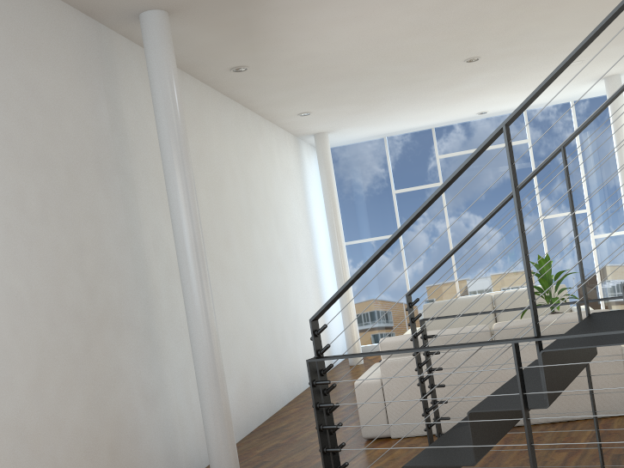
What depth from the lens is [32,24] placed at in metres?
3.29

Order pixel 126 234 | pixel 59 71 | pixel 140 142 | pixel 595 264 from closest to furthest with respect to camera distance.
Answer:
pixel 59 71, pixel 126 234, pixel 140 142, pixel 595 264

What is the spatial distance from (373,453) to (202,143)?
92.2 inches

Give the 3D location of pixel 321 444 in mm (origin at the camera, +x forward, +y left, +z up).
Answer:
(2472, -32, -694)

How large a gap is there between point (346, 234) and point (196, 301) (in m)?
5.17

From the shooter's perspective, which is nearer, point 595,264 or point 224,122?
point 224,122

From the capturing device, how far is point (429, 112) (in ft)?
25.2

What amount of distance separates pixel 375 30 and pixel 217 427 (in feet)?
8.44

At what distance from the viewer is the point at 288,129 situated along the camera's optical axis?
7409 mm

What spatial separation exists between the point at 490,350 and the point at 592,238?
4659 mm

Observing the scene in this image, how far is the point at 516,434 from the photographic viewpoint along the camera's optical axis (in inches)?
154

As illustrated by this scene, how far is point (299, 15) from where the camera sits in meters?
4.27

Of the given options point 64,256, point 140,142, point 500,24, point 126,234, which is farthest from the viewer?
point 500,24

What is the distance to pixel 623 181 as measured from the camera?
23.7ft

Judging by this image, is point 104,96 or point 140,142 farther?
point 140,142

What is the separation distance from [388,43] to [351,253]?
13.3 ft

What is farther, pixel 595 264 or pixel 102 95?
pixel 595 264

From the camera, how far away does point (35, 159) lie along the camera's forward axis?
313 cm

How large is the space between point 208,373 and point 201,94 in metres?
2.22

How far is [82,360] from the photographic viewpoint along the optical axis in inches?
126

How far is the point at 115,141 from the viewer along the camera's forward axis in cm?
386

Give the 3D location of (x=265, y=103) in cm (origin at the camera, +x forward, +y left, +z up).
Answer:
(621, 38, 105)

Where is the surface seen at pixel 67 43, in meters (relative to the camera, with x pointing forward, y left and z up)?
(3.56, 1.12, 0.87)
